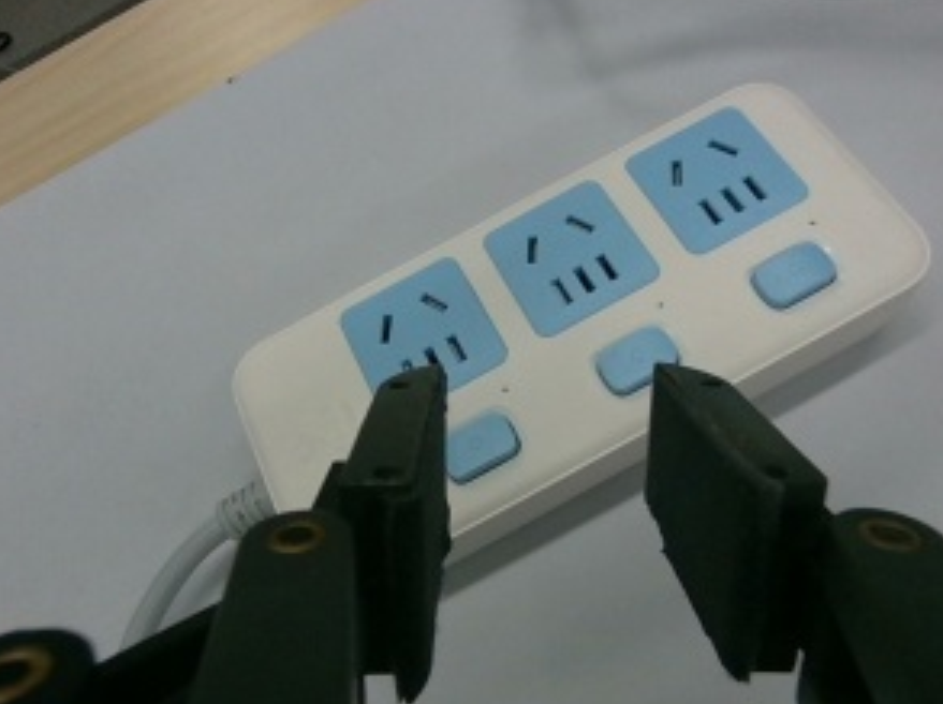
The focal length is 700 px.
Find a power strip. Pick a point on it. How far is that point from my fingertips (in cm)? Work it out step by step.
Where the fingertips would meet: at (555, 413), depth: about 11.2 cm
Power strip: at (716, 252), depth: about 16.9 cm
Ahead = object depth - fingertip depth = 16.9 - 11.2 = 5.7 cm
Right of the fingertips: about 4.4 cm
Down from the fingertips: about -3.6 cm
Distance = sqrt(ahead^2 + right^2 + down^2) = sqrt(5.7^2 + 4.4^2 + (-3.6)^2) = 8.1 cm
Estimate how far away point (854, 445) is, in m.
0.176
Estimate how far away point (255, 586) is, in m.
0.063
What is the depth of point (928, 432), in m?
0.174
